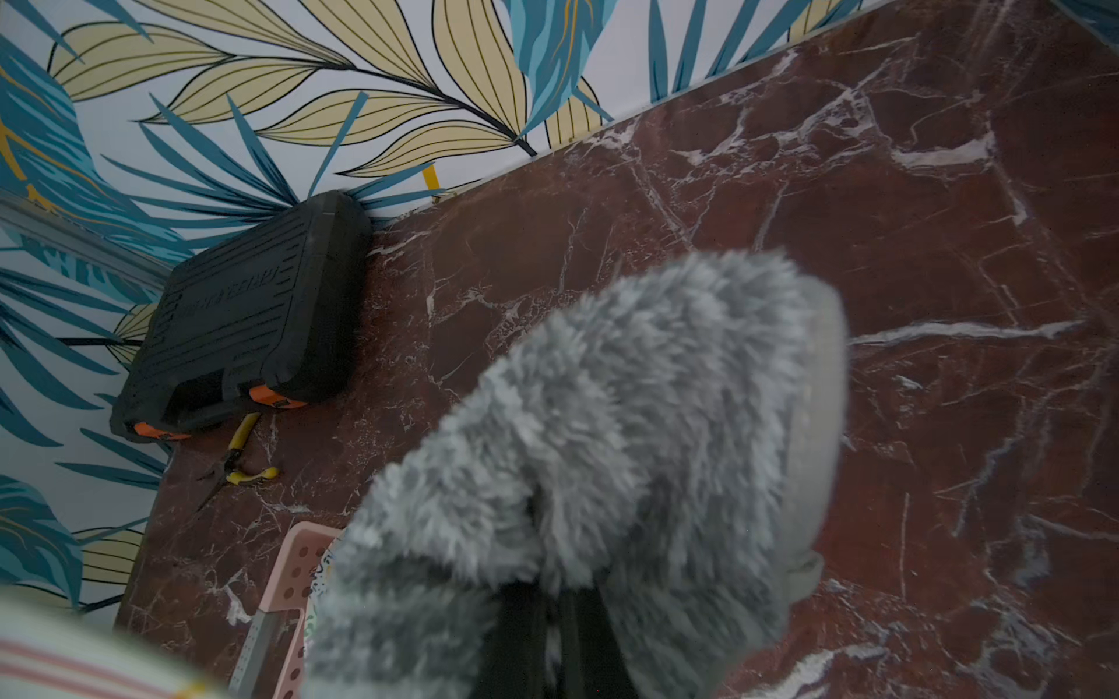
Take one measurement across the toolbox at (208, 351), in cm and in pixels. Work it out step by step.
Actual size ≈ 38.2 cm
Edges: (118, 396), (363, 275)
Apparent size = sqrt((363 - 118)^2 + (396 - 275)^2) = 273 px
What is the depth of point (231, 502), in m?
0.499
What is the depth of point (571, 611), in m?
0.073
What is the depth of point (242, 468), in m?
0.515
